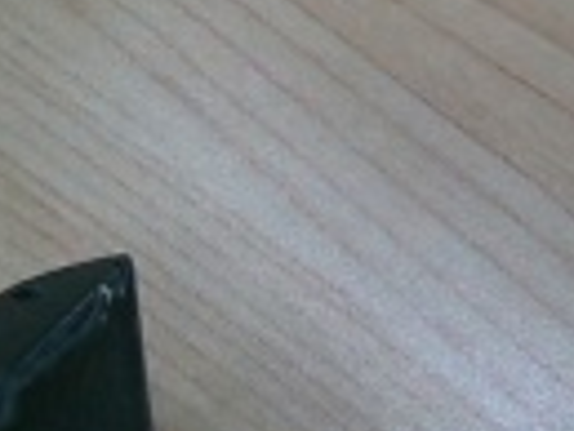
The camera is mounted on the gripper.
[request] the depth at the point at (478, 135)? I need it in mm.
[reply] The camera sees the point at (478, 135) at a depth of 117 millimetres.
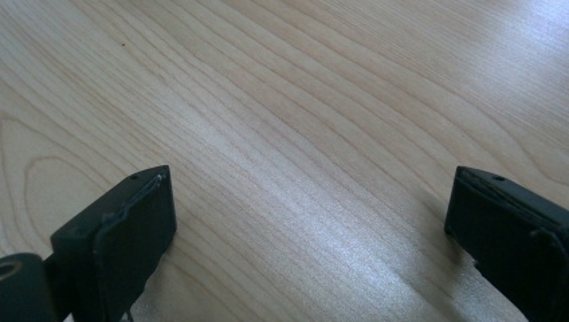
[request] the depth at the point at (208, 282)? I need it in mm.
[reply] The camera sees the point at (208, 282) at a depth of 91 millimetres.
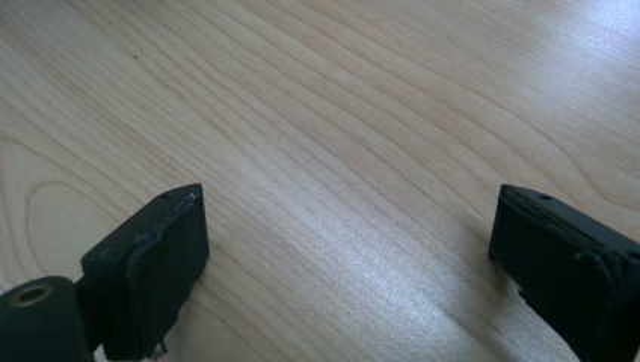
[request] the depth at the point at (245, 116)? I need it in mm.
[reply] The camera sees the point at (245, 116) at a depth of 125 millimetres.
